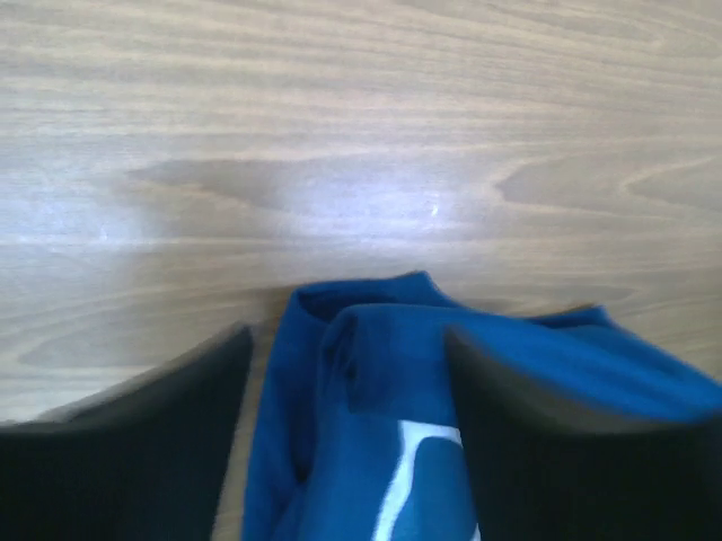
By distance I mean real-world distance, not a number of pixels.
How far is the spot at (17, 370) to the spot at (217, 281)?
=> 0.087 m
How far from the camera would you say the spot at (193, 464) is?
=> 0.097 m
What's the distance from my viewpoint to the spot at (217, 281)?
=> 0.205 m
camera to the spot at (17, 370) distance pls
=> 0.180 m
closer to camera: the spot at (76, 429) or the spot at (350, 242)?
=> The spot at (76, 429)
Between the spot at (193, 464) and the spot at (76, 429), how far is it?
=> 0.041 m
